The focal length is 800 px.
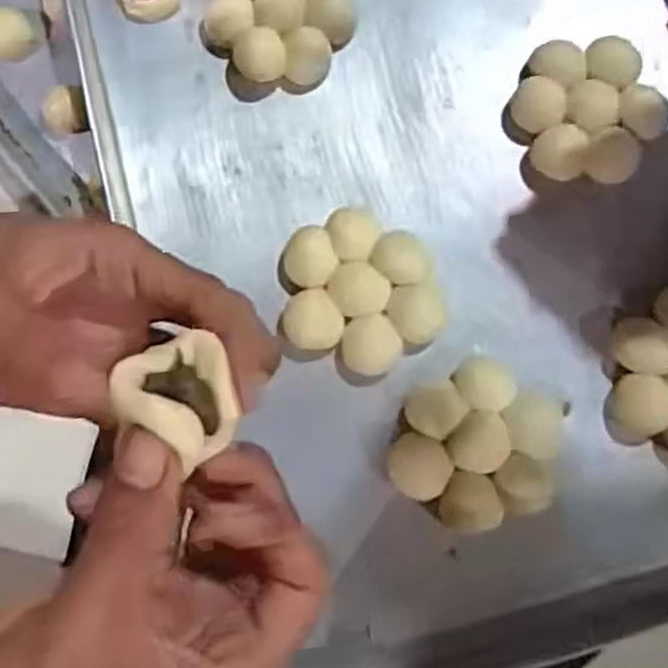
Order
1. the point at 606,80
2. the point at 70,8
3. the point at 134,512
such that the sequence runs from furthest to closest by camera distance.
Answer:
the point at 70,8 > the point at 606,80 > the point at 134,512

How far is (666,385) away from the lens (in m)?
0.535

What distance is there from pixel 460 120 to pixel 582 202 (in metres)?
0.107

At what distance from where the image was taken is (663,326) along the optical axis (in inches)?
21.26

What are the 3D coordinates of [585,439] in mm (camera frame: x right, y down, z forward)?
(175, 70, 562)

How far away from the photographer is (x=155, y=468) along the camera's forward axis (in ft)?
0.810

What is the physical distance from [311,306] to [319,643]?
222 mm

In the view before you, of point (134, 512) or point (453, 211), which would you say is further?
point (453, 211)

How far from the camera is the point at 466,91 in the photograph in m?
0.567

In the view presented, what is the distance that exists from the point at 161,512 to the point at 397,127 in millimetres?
395

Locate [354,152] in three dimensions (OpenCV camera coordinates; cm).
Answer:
(1.6, -13.5, 57.3)

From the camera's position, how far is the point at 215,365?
26.4cm

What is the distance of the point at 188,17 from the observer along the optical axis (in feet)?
1.891

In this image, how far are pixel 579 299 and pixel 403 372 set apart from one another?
0.436 feet

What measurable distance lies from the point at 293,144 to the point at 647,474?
338 mm

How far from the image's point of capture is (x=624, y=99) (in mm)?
540

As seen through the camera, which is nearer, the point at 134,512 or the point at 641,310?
the point at 134,512

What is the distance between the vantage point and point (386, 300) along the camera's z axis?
21.40 inches

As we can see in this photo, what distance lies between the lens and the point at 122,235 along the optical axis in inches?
11.59

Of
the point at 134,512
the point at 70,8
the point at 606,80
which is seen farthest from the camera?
the point at 70,8

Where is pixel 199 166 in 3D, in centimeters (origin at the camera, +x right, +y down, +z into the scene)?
(-9.9, -12.6, 57.9)

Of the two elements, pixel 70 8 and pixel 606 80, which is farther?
pixel 70 8

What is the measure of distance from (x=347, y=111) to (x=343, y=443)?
240mm
